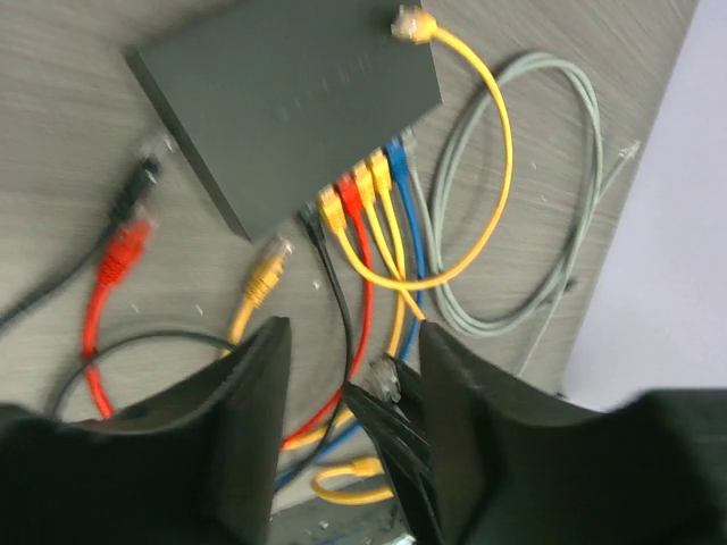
[INFO] the yellow plug located at (329,201) side-to-side offset: Left by 1.6 cm.
[INFO] sideways alignment to the dark-grey switch box located at (276,93): Left by 3.8 cm.
[INFO] fingertips to the dark-grey switch box located at (276,93) along approach axis: 12.4 cm.
[INFO] axial distance tip to the yellow plug located at (329,201): 12.3 cm.
